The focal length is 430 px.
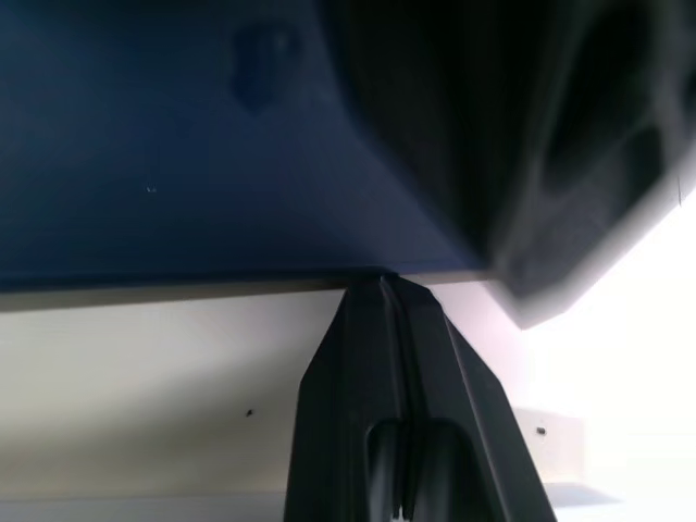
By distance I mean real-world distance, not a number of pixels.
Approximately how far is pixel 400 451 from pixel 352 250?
0.042 m

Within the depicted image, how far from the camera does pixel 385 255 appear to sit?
0.300 feet

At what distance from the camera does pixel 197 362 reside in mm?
95

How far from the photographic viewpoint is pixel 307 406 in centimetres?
6.2

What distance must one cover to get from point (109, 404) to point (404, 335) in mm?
68

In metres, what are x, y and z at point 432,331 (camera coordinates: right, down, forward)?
(0.015, 0.011, 0.070)

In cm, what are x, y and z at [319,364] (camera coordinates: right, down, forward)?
(-0.4, 1.6, 6.7)

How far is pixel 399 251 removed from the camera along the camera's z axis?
9.1 centimetres

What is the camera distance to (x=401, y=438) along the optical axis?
60 millimetres

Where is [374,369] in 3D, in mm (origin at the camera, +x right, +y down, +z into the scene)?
(5, 16, 64)

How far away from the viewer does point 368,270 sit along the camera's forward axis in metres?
0.092

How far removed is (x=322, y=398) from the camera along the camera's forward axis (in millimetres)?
62

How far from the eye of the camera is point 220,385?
0.312 ft

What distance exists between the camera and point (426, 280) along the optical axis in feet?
0.309
